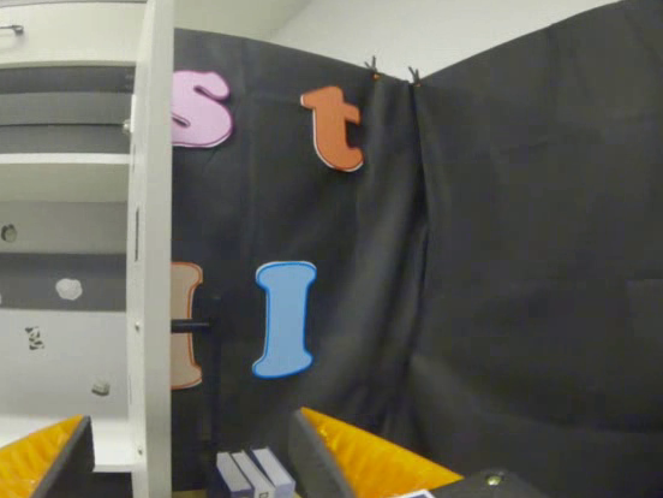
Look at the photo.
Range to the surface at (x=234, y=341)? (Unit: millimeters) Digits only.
840
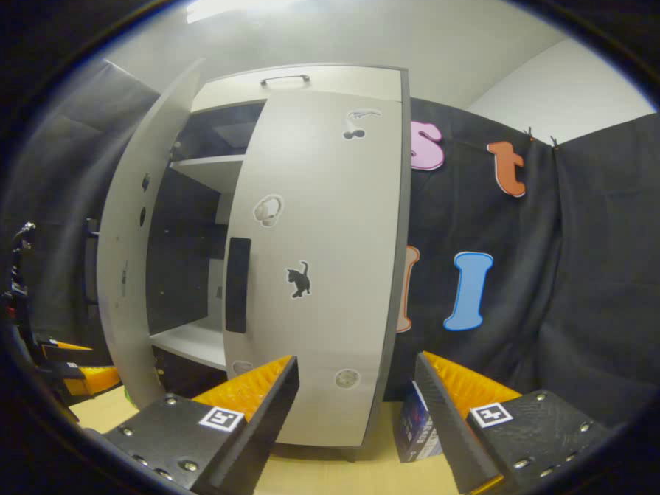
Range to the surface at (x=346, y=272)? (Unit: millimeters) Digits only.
349
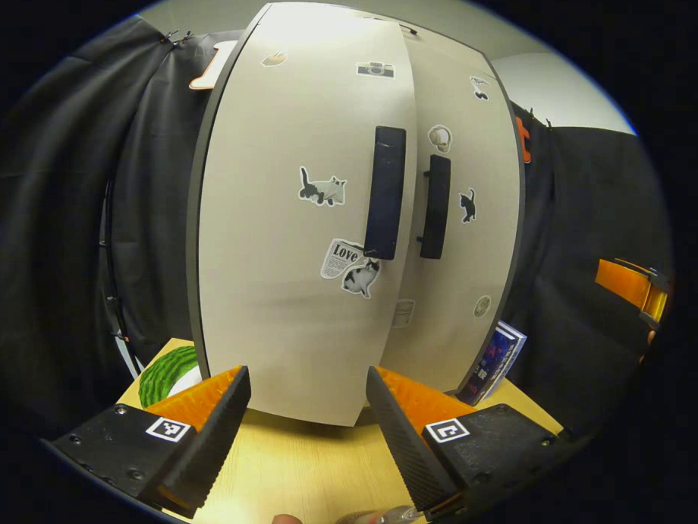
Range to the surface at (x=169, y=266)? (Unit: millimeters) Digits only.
578
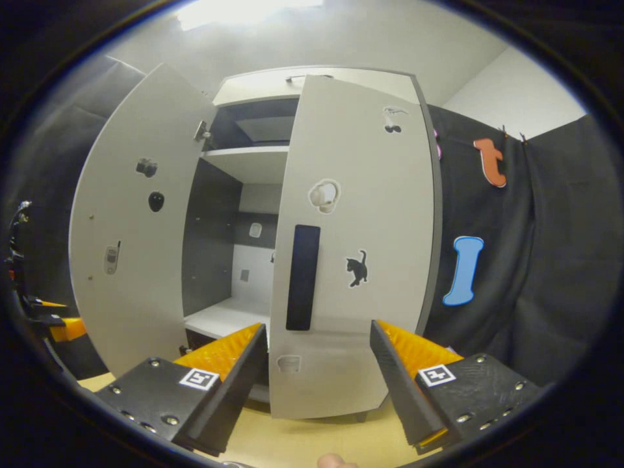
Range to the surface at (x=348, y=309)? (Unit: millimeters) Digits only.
296
